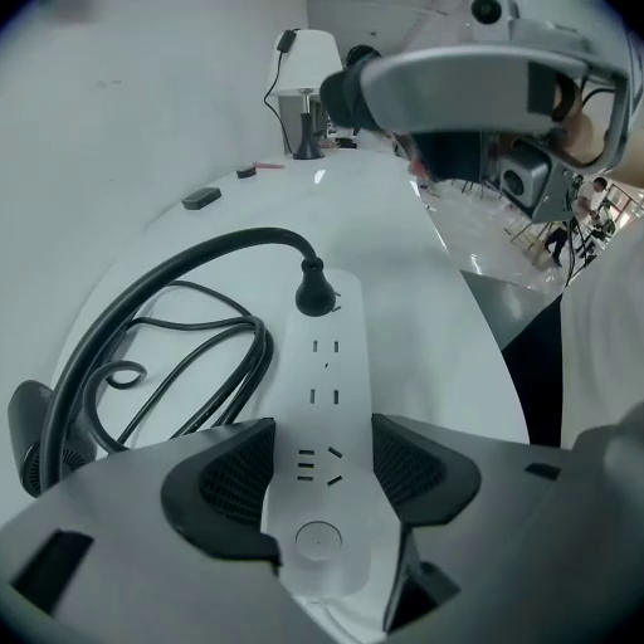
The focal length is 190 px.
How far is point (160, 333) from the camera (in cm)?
15.6
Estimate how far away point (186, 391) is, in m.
0.13
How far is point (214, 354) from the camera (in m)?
0.14
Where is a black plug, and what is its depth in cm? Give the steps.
Position in the image: (316, 293)
Edge pixels: (315, 259), (315, 316)
Apparent size = 316 - 259 = 57 px
Physical size ≈ 3.8 cm
Depth = focal length × physical size / apparent size = 190 × 3.8 / 57 = 12.7 cm
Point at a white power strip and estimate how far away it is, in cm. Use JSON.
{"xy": [325, 491], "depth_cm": 8.5}
